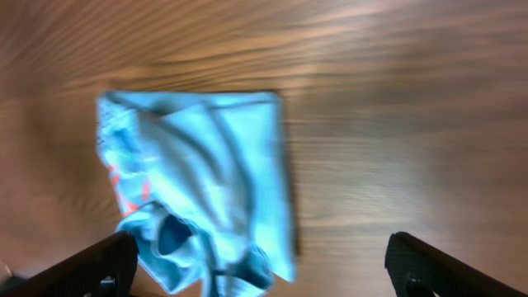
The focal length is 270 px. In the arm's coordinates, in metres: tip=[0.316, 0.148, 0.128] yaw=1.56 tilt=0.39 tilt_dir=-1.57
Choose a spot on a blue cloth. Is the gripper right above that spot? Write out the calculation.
Blue cloth: at (191, 145)
Spot straight below the gripper: (328, 124)
Offset right in the image ~ -0.108 m
Offset up in the image ~ -0.024 m
Image right, in the arm's axes = (cos(yaw), sin(yaw)) = (cos(1.56), sin(1.56)) = (0.011, 1.000)
Image up, in the arm's axes = (-sin(yaw), cos(yaw)) = (-1.000, 0.011)
Move = offset right * image right + offset up * image up = -0.108 * (0.011, 1.000) + (-0.024) * (-1.000, 0.011) = (0.023, -0.108) m
New position = tip + move = (0.316, 0.148) + (0.023, -0.108) = (0.339, 0.040) m
Distance to move = sqrt(0.023**2 + (-0.108)**2) = 0.110 m
Lined up (within 0.02 m)? 0.110 >= 0.02, so no
